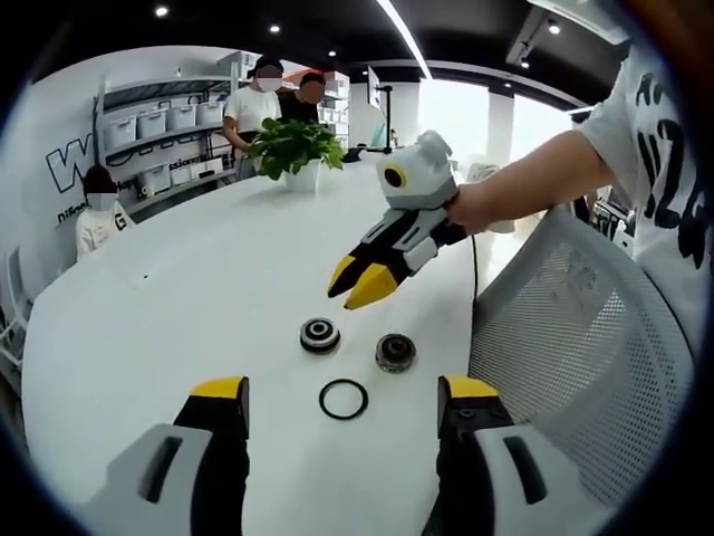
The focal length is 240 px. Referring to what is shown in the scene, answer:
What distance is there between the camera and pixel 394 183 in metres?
0.241

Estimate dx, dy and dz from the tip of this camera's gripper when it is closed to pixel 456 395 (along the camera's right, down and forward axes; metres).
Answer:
(0.039, -0.007, -0.034)

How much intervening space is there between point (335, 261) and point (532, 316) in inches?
12.81

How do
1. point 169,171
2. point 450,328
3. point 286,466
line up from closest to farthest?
point 286,466
point 450,328
point 169,171

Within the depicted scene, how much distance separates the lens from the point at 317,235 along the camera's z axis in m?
0.519

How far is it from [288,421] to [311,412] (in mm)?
24

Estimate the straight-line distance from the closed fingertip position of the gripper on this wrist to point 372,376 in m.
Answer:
0.124

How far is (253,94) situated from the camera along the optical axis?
1.174 metres

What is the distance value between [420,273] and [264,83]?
1735 mm

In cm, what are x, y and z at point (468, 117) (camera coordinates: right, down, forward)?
(252.8, -339.6, 395.3)

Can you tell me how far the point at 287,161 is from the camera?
2.482 feet

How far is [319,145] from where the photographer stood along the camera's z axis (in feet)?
2.438

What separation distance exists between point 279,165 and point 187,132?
1716mm

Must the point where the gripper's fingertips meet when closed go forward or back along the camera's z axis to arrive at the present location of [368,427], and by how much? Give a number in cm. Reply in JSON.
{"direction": "forward", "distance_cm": 6.5}

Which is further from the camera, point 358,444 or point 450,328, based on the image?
point 450,328

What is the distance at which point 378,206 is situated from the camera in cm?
70.4

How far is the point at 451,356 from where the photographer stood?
0.244 metres

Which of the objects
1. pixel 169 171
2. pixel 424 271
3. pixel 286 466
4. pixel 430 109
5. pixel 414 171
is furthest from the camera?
pixel 430 109

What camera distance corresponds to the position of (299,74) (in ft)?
10.144

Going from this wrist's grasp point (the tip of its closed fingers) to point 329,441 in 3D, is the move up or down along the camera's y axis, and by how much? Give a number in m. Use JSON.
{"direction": "down", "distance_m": 0.090}

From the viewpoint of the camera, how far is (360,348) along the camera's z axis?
0.852 ft

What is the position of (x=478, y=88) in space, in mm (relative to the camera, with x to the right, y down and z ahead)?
(2769, -4064, 3509)

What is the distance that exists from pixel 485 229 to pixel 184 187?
94.13 inches

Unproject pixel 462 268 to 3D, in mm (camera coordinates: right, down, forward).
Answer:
(201, -6, 403)

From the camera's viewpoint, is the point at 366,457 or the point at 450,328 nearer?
the point at 366,457

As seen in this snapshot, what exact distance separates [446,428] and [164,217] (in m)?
1.131

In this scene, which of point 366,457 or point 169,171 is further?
point 169,171
